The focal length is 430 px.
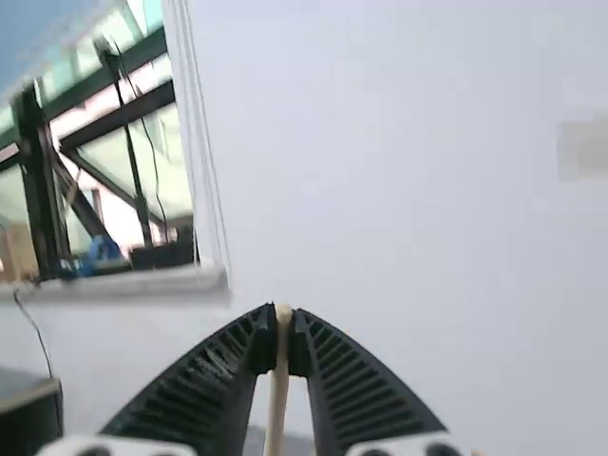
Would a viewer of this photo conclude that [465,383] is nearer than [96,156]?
Yes

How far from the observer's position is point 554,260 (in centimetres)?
47.7

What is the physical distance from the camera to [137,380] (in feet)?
3.316

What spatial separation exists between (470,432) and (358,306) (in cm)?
22.0

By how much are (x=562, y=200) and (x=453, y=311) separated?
7.40 inches

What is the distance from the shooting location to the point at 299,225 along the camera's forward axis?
0.676 metres

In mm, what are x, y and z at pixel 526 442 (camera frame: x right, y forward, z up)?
(264, 530, -264)

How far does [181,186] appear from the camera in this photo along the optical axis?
1012 mm

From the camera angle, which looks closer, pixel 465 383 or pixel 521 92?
pixel 521 92

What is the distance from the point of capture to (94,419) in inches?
45.41

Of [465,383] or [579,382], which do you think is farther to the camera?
[465,383]

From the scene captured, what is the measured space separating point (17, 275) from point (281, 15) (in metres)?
1.410

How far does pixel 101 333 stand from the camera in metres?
1.073

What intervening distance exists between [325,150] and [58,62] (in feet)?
2.922

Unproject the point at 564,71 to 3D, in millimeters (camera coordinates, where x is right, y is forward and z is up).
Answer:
(261, 445, 162)

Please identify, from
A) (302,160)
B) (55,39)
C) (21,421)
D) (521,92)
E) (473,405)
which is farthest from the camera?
(21,421)

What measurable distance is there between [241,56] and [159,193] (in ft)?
1.695

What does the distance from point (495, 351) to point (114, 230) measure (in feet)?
3.499

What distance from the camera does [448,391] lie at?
57.9 cm

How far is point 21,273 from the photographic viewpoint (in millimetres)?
1514

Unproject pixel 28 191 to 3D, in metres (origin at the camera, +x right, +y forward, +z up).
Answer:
(-0.942, 1.425, 0.122)

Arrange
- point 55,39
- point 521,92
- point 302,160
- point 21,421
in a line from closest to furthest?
point 521,92
point 302,160
point 55,39
point 21,421

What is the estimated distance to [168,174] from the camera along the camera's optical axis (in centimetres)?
104.9
